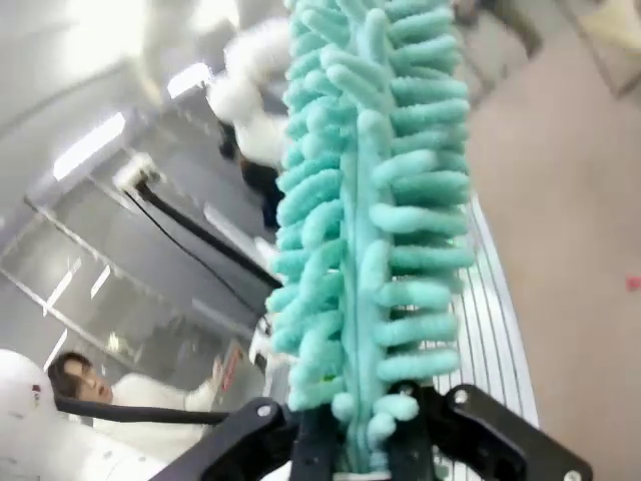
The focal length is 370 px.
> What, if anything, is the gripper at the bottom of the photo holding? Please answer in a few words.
A teal microfibre duster
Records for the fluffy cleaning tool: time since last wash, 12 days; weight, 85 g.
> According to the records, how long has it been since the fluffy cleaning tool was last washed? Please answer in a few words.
12 days
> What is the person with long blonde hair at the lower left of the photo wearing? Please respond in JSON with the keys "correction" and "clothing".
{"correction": "The person at the lower left has dark hair, not long blonde hair.", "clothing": "a white top"}
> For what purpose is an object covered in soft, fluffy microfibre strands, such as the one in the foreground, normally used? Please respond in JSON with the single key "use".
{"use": "wiping away dust and cleaning surfaces"}
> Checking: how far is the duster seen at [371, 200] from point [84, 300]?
About 2945 millimeters.
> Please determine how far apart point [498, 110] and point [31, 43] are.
Around 2432 millimeters.
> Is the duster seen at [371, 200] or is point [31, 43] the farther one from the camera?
I think point [31, 43].
